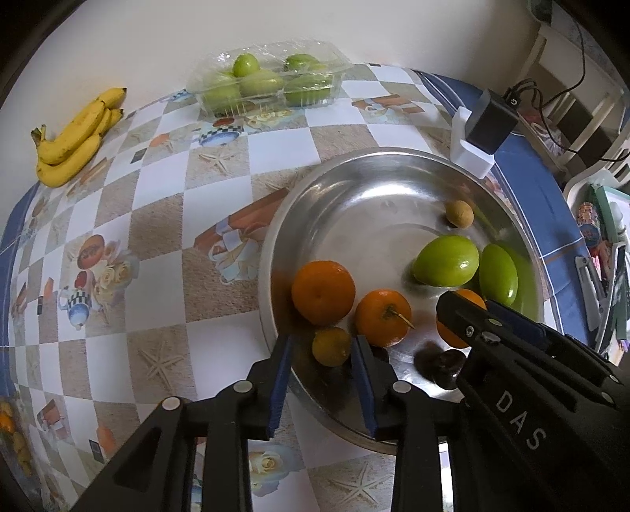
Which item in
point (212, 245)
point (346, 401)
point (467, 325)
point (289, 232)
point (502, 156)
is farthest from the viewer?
point (502, 156)

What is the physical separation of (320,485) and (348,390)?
0.082 m

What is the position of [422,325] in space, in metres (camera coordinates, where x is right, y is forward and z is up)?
(0.079, 0.170, -0.037)

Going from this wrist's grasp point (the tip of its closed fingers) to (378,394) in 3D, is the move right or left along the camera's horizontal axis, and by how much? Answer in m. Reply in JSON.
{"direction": "right", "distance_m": 0.021}

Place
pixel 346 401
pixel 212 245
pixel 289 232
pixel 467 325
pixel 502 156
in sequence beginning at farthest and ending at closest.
pixel 502 156
pixel 212 245
pixel 289 232
pixel 346 401
pixel 467 325

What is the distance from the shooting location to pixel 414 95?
270mm

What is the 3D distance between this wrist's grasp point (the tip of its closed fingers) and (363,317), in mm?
33

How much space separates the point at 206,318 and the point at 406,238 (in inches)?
6.74

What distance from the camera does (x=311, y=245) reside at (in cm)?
17.8

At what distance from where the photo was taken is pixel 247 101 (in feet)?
0.711

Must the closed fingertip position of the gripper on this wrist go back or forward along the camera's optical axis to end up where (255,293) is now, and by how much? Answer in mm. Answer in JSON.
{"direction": "forward", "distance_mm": 42}

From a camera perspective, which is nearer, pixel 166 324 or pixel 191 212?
pixel 166 324

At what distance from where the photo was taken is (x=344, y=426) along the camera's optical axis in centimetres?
11.8

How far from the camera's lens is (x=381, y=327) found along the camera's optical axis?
13.9cm

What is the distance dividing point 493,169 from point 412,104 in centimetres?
14.3

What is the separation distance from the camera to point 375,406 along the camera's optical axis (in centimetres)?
7.3

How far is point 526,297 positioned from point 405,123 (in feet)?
0.780

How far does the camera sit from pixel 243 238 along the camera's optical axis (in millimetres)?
185

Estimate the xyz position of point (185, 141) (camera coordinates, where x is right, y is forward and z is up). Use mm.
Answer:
(-156, 218, 157)

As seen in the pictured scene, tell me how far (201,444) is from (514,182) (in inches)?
17.56

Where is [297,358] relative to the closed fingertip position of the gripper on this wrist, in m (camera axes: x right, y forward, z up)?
(-0.013, 0.007, -0.013)

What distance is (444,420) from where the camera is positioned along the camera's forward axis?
6.2cm

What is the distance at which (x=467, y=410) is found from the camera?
2.42 inches

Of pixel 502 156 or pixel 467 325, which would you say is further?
pixel 502 156

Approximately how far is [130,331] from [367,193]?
0.238 metres

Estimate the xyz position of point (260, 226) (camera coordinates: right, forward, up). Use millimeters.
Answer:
(-47, 188, 41)
